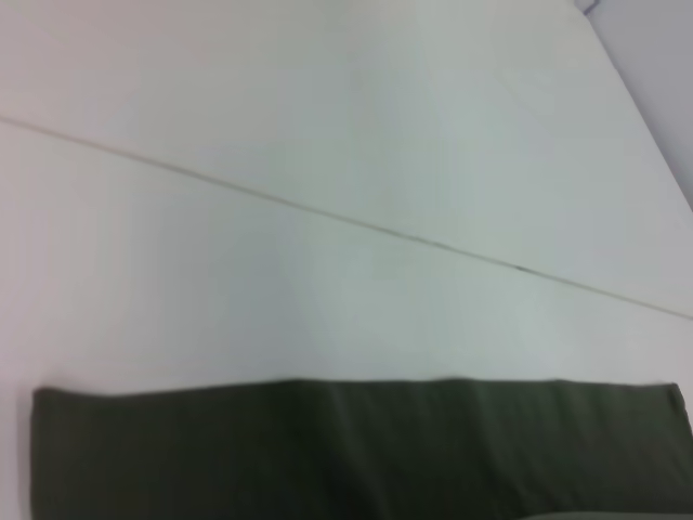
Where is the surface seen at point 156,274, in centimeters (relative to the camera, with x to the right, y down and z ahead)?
(-8.3, 0.5, 30.0)

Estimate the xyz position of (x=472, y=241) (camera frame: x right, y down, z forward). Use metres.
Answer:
(0.098, -0.017, 0.487)

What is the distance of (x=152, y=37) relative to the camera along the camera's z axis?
0.383 metres

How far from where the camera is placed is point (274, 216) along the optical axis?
1.207 feet

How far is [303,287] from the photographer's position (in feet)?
1.159

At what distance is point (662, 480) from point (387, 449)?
0.262 metres

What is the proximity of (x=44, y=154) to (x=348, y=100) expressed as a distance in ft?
0.789

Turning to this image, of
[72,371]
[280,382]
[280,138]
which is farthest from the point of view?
[280,138]

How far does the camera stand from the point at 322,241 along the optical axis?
382 mm

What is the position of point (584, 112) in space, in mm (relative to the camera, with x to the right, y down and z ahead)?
(302, -188, 823)

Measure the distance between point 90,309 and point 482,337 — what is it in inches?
10.00

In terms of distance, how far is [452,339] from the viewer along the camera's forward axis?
16.14 inches

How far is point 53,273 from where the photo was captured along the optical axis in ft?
0.884

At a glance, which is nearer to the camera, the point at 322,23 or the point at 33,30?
the point at 33,30

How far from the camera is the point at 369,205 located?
0.430 meters

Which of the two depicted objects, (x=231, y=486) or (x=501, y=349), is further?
(x=501, y=349)

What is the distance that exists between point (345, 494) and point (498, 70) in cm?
54.1

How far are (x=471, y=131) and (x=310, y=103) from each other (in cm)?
19.4

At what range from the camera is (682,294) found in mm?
713

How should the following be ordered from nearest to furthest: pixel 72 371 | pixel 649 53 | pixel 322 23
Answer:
pixel 72 371 < pixel 322 23 < pixel 649 53

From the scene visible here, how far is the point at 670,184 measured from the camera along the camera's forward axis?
894mm

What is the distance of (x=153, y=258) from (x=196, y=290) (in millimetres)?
24

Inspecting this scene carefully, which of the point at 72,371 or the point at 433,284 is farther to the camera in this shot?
the point at 433,284
